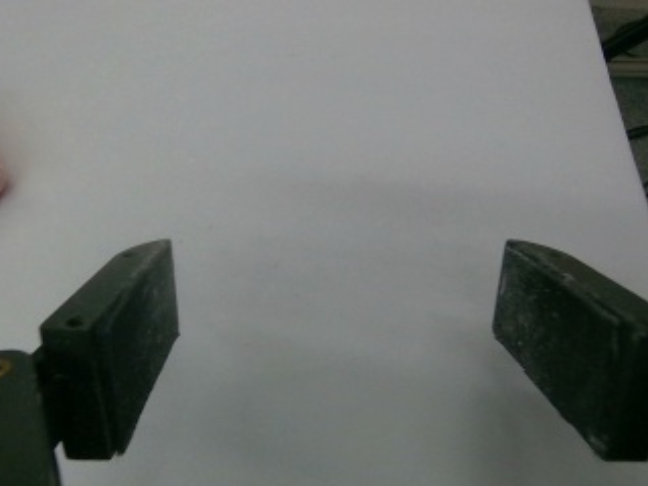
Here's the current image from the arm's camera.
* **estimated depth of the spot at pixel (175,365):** 4.5 in
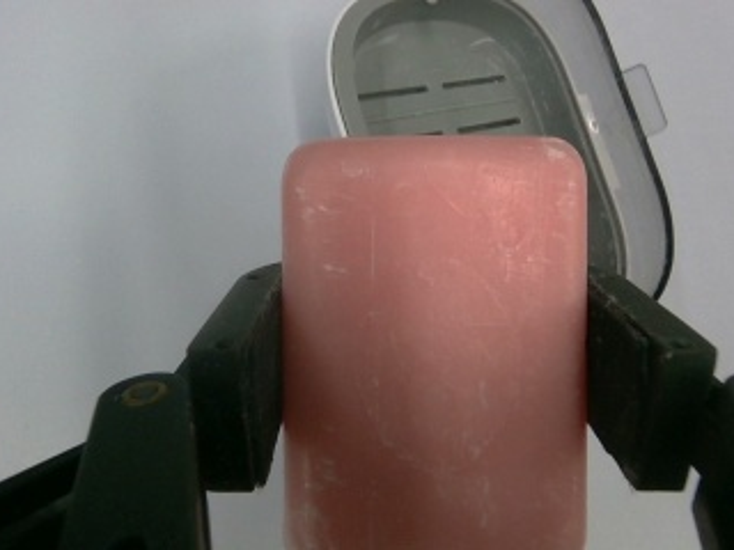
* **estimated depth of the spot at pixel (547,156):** 2.8 in
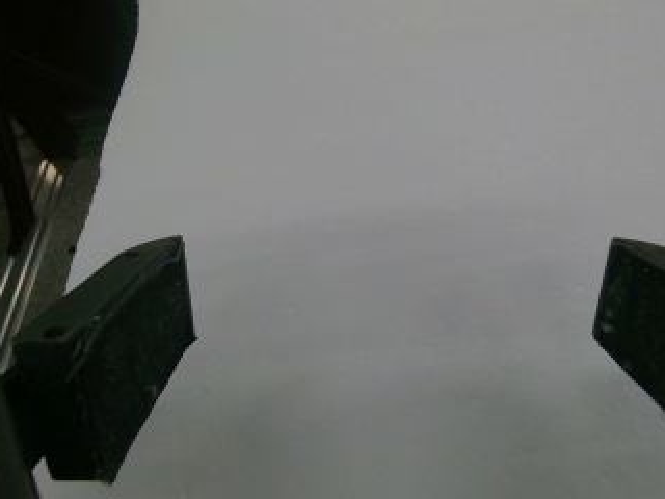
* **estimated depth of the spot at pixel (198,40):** 10.0 in
